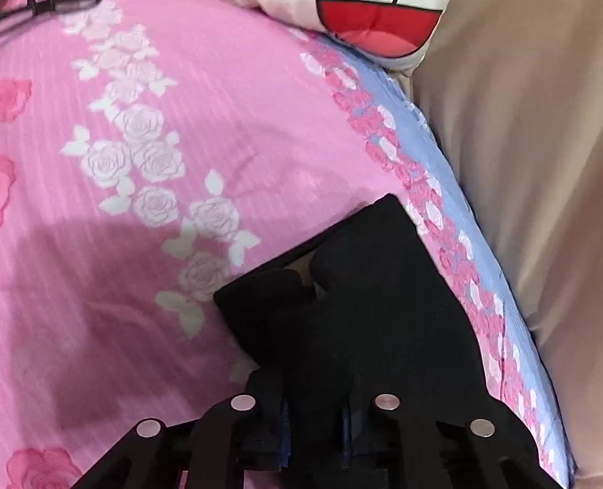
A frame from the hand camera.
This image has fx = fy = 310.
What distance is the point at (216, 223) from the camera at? 0.14 m.
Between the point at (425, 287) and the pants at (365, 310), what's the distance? 0.05 m.
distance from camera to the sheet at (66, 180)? 0.10 m.
